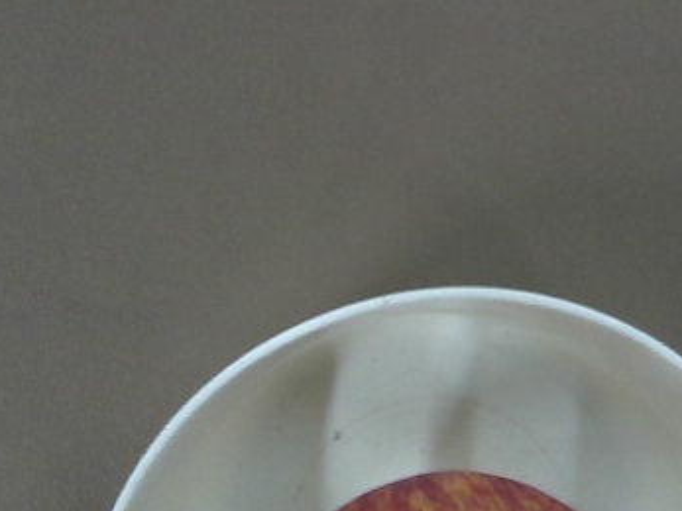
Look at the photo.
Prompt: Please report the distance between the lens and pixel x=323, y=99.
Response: 7.2 inches

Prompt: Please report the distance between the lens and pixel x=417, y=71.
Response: 7.1 inches

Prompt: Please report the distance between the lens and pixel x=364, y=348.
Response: 7.0 inches

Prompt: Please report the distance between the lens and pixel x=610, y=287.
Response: 7.3 inches

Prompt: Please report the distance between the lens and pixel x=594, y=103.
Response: 7.2 inches

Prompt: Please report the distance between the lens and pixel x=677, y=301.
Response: 7.3 inches

